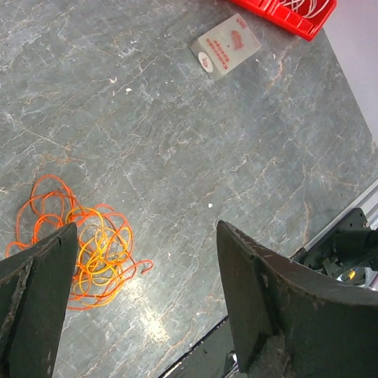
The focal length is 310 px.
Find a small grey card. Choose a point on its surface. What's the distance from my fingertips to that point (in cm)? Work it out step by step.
Where the fingertips would meet: at (145, 230), depth ≈ 14.9 cm
Small grey card: at (225, 45), depth ≈ 48.2 cm
Ahead = object depth - fingertip depth = 48.2 - 14.9 = 33.3 cm
Right of the fingertips ≈ 12.0 cm
Down from the fingertips ≈ -24.6 cm
Total distance = sqrt(ahead^2 + right^2 + down^2) = sqrt(33.3^2 + 12.0^2 + (-24.6)^2) = 43.1 cm
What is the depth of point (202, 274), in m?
0.44
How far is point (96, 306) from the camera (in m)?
0.37
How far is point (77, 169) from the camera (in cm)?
38.4
